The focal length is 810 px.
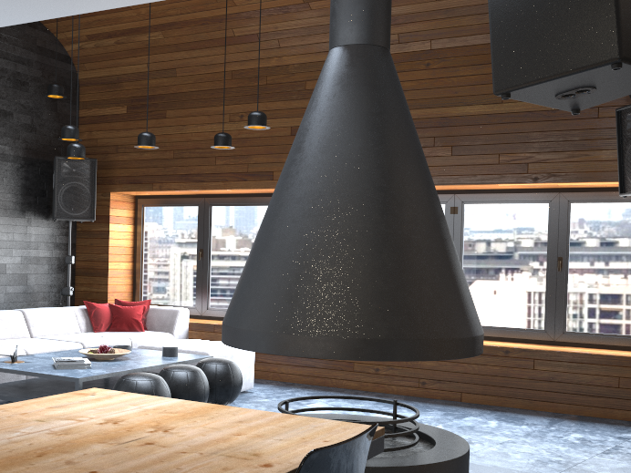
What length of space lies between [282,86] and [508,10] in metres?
5.64

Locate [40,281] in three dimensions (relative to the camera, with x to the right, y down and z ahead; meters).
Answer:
(-3.08, 0.50, 8.87)

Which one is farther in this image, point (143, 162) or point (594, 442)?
point (143, 162)

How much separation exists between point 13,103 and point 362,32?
596cm

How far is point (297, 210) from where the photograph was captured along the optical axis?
3.46m

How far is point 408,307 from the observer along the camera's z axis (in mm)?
3261

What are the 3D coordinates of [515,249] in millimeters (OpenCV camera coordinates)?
(1851, 124, 7662)

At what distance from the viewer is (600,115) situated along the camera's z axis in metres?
6.94

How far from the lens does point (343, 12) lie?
370 cm

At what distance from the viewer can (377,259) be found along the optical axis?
3.30 m

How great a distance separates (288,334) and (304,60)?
536 cm

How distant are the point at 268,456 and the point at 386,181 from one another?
163 cm

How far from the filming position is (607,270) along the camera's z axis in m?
7.31

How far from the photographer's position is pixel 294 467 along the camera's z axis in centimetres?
197

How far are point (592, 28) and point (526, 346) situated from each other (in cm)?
506

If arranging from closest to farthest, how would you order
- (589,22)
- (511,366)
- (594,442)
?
1. (589,22)
2. (594,442)
3. (511,366)

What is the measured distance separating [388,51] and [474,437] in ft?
10.5

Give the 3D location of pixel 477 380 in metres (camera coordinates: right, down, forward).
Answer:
(1.44, 1.29, 7.28)

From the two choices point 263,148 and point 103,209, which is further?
point 103,209

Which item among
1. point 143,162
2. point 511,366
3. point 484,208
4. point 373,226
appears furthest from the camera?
point 143,162

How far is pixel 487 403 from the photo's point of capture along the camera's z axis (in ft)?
23.7

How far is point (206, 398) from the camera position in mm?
5656
